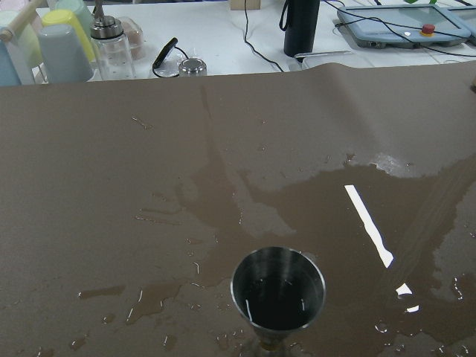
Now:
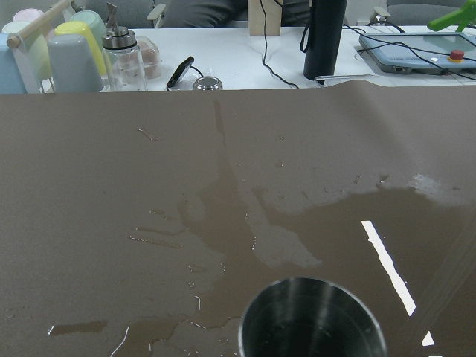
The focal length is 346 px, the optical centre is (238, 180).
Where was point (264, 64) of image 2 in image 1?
[245, 41]
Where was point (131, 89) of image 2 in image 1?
[119, 74]
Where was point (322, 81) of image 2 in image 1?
[301, 59]
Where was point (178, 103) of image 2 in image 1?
[166, 91]
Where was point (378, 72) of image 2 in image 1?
[354, 47]
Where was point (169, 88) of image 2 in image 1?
[154, 69]
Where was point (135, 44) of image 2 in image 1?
[122, 32]
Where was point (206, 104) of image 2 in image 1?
[192, 91]
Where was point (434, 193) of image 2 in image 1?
[392, 169]
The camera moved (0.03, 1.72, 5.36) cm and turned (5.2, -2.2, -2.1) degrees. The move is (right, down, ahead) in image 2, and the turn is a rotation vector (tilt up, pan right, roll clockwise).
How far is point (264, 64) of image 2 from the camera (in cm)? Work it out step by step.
Same point in image 1: (245, 41)
Lens distortion: small
Corrected for the turn = (245, 41) rotated by (-5.2, 2.2, 2.1) degrees = (262, 77)
Parallax in y = 77 - 64 = 13 px
Pixels from centre = 77 - 180 = -103 px
Depth = (focal length * move down - pixels from centre * move ahead) / parallax = (346 * 1.72 - (-103) * 5.36) / 13 = (595.12 - (-552.08)) / 13 = 1147.2 / 13 = 88.2 cm
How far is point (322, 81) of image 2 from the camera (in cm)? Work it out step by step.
Same point in image 1: (301, 59)
Lens distortion: small
Corrected for the turn = (301, 59) rotated by (-5.2, 2.2, 2.1) degrees = (317, 95)
Parallax in y = 95 - 81 = 14 px
Pixels from centre = 95 - 180 = -85 px
Depth = (focal length * move down - pixels from centre * move ahead) / parallax = (346 * 1.72 - (-85) * 5.36) / 14 = (595.12 - (-455.6)) / 14 = 1050.72 / 14 = 75.1 cm
